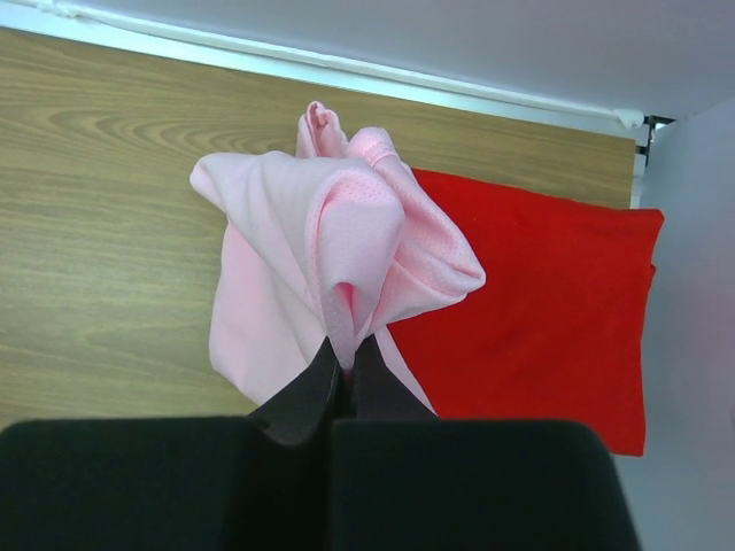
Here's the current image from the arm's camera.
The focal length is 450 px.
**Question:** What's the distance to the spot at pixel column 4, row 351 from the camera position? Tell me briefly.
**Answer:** Roughly 13.7 inches.

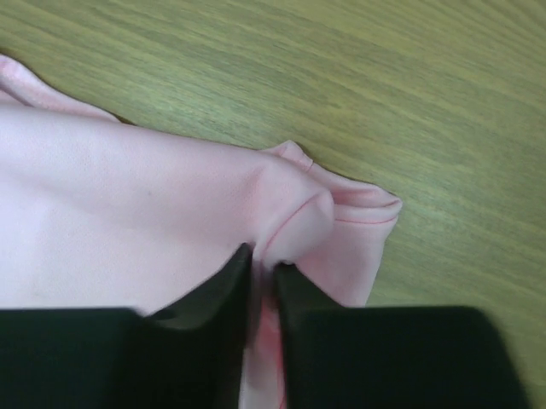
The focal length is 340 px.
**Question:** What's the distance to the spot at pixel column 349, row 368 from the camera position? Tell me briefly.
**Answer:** Roughly 1.2 inches.

